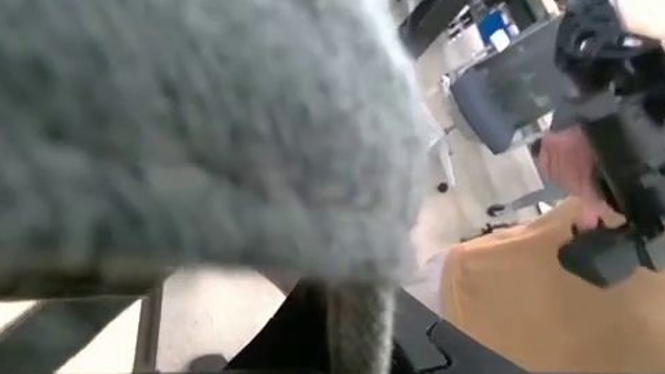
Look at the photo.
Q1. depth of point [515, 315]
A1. 2.0 ft.

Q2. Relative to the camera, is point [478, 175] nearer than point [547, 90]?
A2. No.

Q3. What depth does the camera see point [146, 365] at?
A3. 1.2 ft.

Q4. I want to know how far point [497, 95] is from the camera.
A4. 10.0 ft.

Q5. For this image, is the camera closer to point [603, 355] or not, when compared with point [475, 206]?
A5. Yes.

